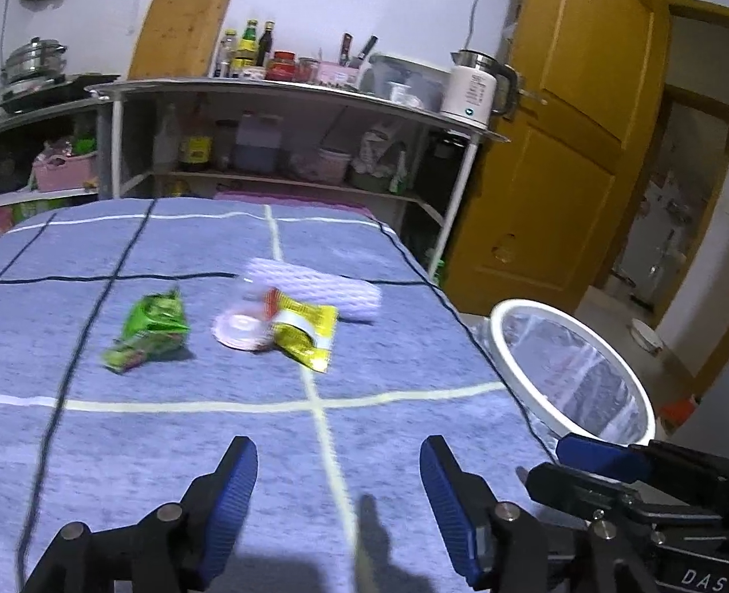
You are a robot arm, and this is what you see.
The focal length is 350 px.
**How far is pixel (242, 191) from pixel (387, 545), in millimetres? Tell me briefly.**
Approximately 1227 mm.

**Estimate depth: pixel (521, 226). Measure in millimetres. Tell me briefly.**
Its depth is about 1261 mm.

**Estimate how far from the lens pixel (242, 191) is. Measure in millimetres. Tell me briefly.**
Depth: 1168 mm.

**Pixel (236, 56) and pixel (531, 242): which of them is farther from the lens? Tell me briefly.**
It's pixel (531, 242).

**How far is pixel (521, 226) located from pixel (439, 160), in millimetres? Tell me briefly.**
399 mm

